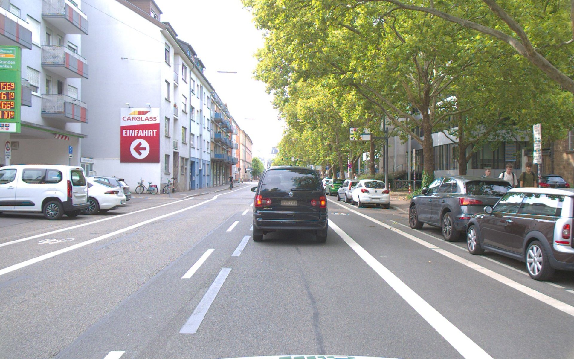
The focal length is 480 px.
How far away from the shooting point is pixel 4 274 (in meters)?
7.67

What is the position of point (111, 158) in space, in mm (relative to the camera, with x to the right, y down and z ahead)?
(-13895, -1345, 37277)

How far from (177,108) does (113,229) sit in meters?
31.3

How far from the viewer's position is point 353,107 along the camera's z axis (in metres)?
39.9

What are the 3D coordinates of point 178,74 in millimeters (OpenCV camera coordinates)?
(-10317, -8938, 44196)

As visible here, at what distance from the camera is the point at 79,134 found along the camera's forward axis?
3295 centimetres

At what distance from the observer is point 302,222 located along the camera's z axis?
10.3 metres

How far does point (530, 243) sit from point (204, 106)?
54.2 meters

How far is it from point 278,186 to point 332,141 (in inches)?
2384

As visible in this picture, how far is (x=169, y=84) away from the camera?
40.5 metres

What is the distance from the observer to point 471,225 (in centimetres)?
1055

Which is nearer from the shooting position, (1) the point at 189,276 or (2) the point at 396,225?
(1) the point at 189,276

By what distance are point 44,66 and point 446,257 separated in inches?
1078

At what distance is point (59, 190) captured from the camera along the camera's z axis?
16787 millimetres

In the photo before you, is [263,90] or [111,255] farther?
[263,90]

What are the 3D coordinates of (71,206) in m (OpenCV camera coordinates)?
(-7.71, 1.01, 16.90)

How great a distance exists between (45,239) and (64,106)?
2041 centimetres

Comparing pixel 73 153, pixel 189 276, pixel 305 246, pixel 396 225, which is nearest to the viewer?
pixel 189 276

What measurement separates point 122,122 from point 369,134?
20538 millimetres

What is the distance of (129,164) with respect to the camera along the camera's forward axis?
3727 centimetres

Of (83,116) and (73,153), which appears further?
(83,116)

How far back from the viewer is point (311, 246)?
35.2ft

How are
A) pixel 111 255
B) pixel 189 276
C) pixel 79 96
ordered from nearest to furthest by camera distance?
pixel 189 276 < pixel 111 255 < pixel 79 96
